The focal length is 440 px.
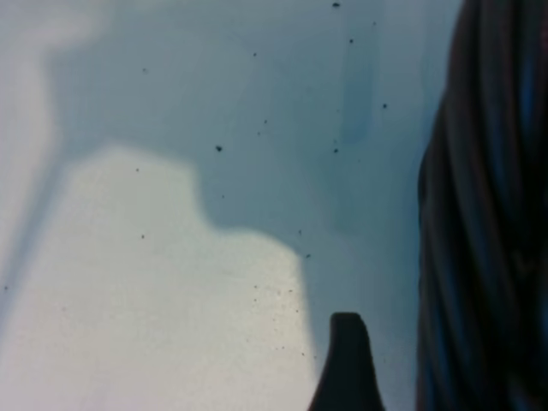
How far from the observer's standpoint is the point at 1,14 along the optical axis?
124 mm

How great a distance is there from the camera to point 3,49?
0.414 feet
